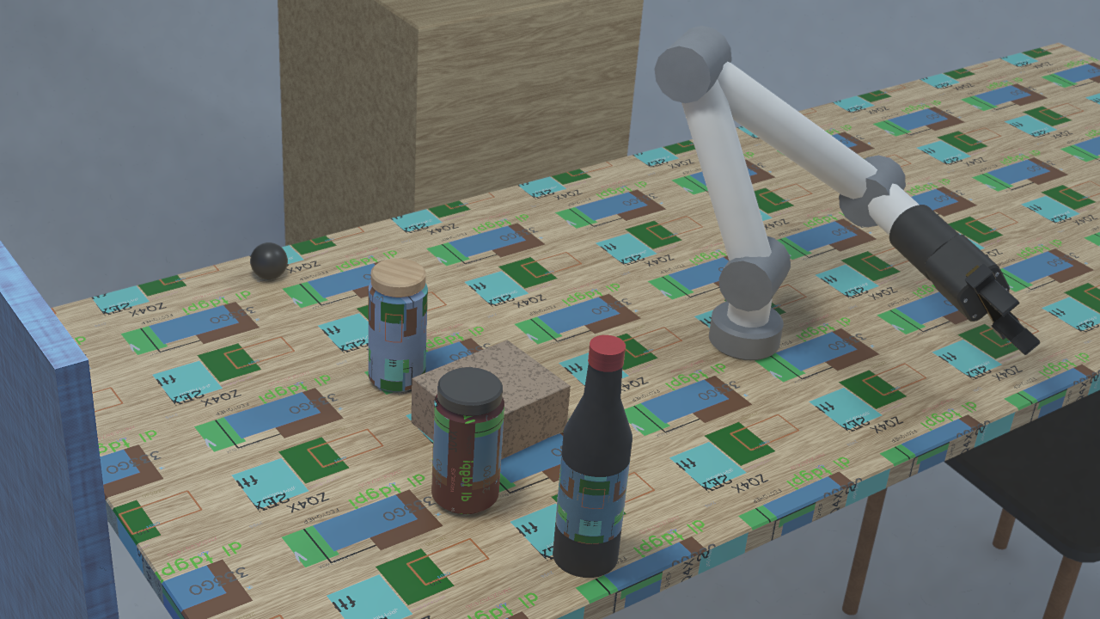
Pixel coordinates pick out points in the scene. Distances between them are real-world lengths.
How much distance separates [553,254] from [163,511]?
2.053 feet

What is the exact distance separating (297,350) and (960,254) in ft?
2.332

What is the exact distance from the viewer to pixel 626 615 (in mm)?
2628

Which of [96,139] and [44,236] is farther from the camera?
[96,139]

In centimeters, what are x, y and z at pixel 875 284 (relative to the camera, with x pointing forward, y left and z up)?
(181.1, -39.4, 3.1)

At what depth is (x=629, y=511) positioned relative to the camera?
1.419 meters

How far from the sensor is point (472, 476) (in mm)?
1369

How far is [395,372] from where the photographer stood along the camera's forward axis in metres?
1.535

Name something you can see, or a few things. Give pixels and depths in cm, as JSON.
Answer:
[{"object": "bottle", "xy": [594, 468], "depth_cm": 127.1}, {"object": "ball", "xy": [268, 260], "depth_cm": 169.8}]

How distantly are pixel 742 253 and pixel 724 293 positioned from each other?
0.051 metres

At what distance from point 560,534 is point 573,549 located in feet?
0.059

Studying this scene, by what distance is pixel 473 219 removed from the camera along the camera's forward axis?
1.879m

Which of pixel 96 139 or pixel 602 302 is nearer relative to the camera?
pixel 602 302

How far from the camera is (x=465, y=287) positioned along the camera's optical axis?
174.0cm

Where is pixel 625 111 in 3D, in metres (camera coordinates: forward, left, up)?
(2.952, -0.149, 0.391)

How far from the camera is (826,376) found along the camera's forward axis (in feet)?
5.366

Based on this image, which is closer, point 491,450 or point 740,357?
point 491,450

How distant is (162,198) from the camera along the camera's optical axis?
12.404 feet
